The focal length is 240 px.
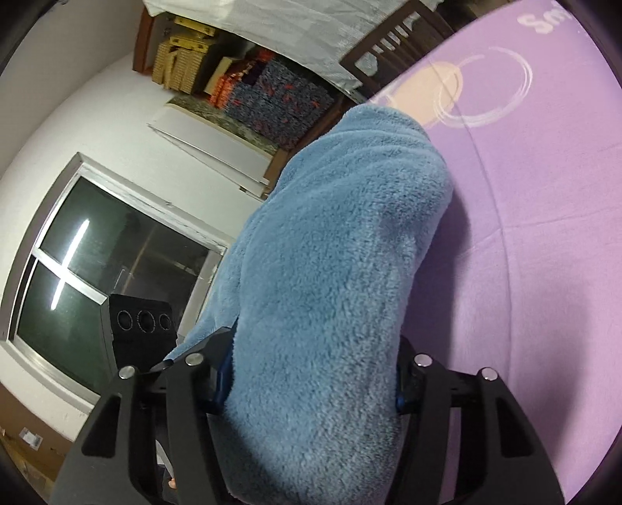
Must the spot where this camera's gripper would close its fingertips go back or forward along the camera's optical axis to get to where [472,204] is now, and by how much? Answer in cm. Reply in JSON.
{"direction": "forward", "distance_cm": 2.9}

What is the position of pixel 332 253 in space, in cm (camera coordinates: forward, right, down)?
(8.4, 0.9, -0.1)

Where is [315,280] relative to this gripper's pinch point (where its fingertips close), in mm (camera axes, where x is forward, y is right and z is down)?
(-48, 1, -28)

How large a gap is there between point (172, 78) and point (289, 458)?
1742 millimetres

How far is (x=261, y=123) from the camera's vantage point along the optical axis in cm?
132.3

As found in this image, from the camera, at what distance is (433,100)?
0.808 feet

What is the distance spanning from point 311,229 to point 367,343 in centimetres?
4.8

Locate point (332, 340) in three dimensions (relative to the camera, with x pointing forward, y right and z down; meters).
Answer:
(0.069, 0.007, 0.026)

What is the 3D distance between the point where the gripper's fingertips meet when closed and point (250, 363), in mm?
59

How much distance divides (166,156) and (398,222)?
1439 mm

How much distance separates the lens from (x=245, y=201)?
1.340 metres

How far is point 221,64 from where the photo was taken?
3.336 ft

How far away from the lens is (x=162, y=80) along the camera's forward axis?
1034mm

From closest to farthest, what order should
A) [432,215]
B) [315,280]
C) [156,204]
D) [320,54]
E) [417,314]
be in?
[315,280], [432,215], [417,314], [320,54], [156,204]

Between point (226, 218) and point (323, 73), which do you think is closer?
point (323, 73)

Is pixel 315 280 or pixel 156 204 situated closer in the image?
pixel 315 280

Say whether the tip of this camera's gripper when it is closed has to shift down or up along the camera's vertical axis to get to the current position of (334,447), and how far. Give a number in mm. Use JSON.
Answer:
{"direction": "down", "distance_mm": 19}

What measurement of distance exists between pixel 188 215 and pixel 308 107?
2.884ft

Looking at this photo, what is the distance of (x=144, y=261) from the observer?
1.104 meters

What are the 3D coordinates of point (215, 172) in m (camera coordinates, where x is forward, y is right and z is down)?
(1.264, -0.539, -0.480)

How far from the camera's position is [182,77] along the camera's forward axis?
1.018 meters

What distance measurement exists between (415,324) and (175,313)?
1301 millimetres

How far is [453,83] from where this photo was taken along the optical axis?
0.217m

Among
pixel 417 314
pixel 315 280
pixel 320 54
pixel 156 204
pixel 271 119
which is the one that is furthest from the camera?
pixel 271 119

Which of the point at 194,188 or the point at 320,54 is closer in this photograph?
the point at 320,54

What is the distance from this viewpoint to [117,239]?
1.018 meters

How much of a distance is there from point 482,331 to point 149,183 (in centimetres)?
143.4
